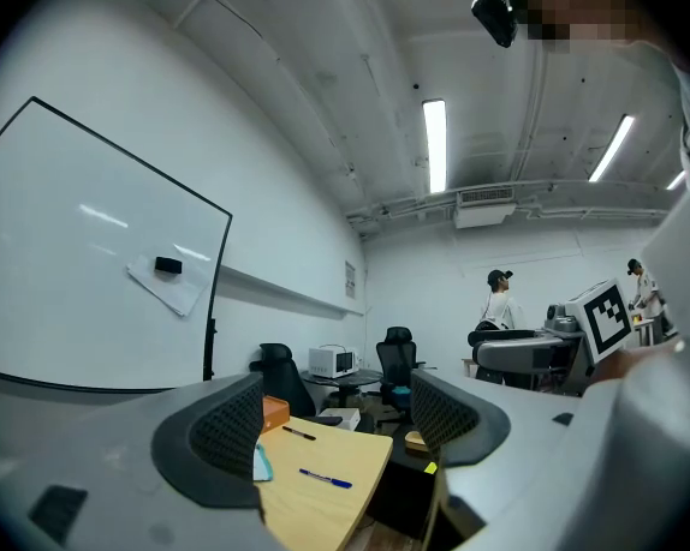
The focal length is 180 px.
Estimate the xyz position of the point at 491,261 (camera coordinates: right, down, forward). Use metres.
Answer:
(2.490, -0.274, 2.639)

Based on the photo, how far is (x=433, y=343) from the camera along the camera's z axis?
2609 millimetres

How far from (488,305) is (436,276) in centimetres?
148.1

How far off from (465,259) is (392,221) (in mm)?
1523

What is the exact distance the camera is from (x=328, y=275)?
2.140 metres

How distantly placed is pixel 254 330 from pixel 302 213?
1217mm

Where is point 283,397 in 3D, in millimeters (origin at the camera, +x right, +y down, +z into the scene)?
(-420, 835, 1043)

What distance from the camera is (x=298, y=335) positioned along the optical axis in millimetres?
1703

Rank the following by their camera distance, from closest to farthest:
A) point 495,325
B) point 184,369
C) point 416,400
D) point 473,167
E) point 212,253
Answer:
point 416,400, point 184,369, point 212,253, point 495,325, point 473,167

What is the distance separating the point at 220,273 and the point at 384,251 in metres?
2.930

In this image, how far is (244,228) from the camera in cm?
109.1

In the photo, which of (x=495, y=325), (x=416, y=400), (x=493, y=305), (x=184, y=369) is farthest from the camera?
(x=493, y=305)

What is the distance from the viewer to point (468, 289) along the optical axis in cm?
266.2

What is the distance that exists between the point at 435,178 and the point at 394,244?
163.7 centimetres

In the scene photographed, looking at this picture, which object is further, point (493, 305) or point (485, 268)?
point (485, 268)

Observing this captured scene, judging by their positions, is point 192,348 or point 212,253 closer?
point 192,348

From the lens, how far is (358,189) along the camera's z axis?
7.602 feet

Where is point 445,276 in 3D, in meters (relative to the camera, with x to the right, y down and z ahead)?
(1.709, 0.007, 2.883)

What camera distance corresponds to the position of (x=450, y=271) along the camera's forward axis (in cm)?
287.6

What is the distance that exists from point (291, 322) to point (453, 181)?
118.46 inches

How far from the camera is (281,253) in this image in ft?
4.667

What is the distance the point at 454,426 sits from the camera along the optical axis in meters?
0.047
